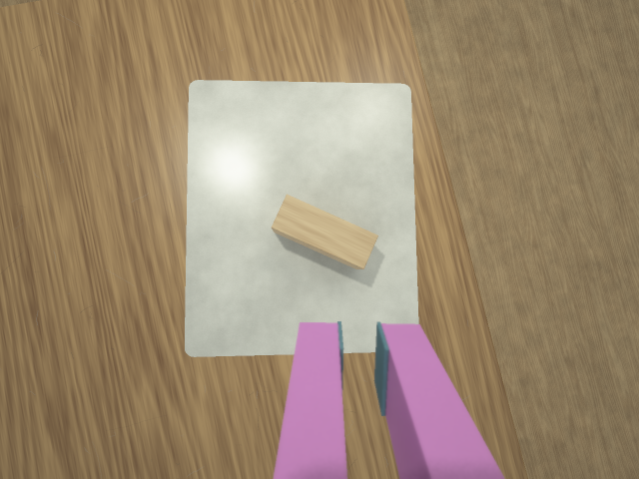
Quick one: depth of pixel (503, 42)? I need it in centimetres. 126.1 centimetres
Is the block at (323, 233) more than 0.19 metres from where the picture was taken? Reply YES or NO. YES
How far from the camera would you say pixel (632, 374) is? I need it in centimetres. 119.5 centimetres
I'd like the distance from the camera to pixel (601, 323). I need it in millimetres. 1203 millimetres
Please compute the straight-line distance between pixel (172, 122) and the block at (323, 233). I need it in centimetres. 21.4 centimetres
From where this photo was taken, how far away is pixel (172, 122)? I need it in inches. 16.2 inches
